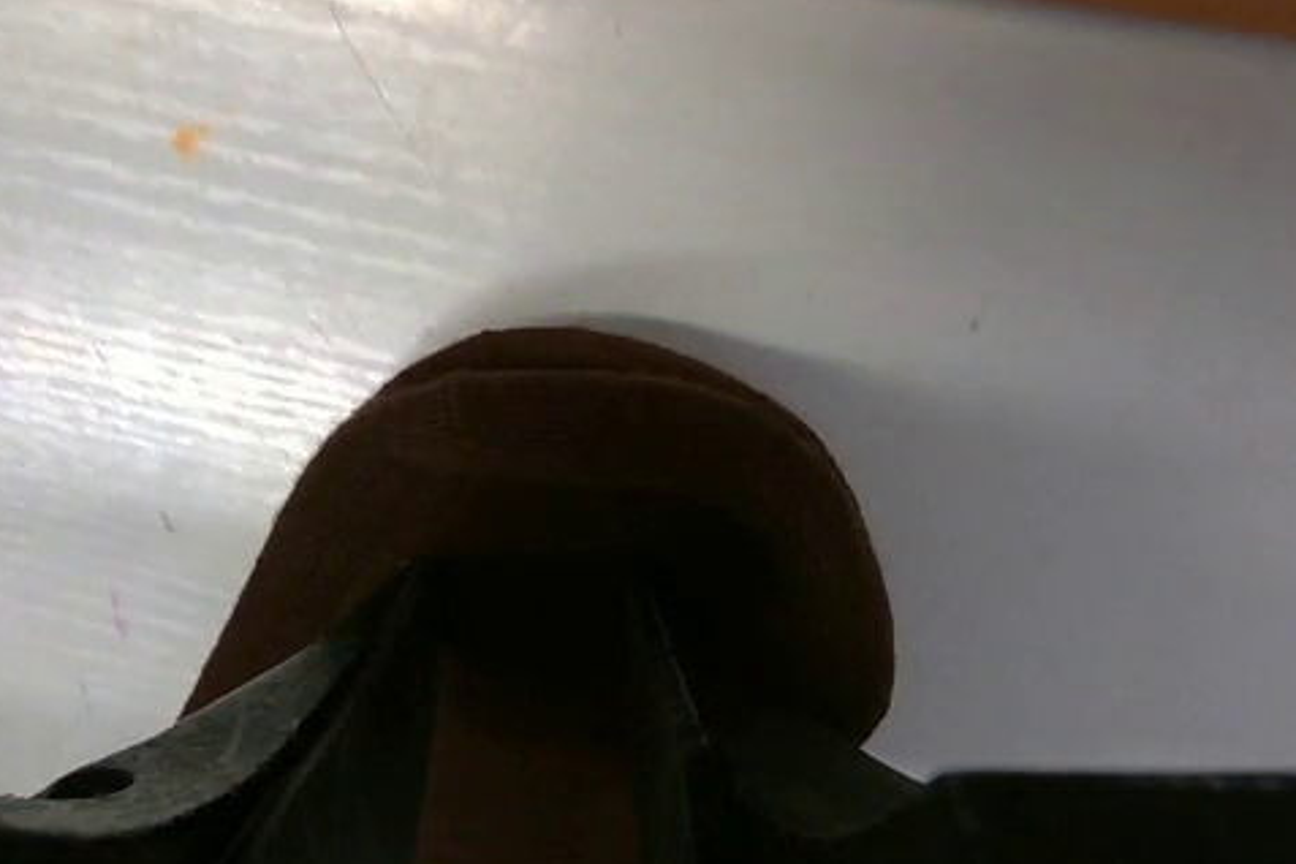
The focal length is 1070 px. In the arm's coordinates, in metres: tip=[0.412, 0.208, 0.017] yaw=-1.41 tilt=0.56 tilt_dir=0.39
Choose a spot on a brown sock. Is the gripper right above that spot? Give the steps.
Brown sock: pixel (550, 460)
Going straight down, the gripper lands at: (530, 594)
Gap right in the picture: about 0.004 m
Gap up in the picture: about 0.023 m
Picture right, in the arm's axes = (cos(yaw), sin(yaw)) = (cos(-1.41), sin(-1.41)) = (0.160, -0.987)
Picture up, in the arm's axes = (-sin(yaw), cos(yaw)) = (0.987, 0.160)
Move = gap right * picture right + gap up * picture up = 0.004 * (0.160, -0.987) + 0.023 * (0.987, 0.160) = (0.023, 0.000) m
New position = tip + move = (0.412, 0.208) + (0.023, 0.000) = (0.435, 0.208) m
Length of the move = sqrt(0.023^2 + 0.000^2) = 0.023 m
Lined up (within 0.02 m)? 0.023 >= 0.02, so no
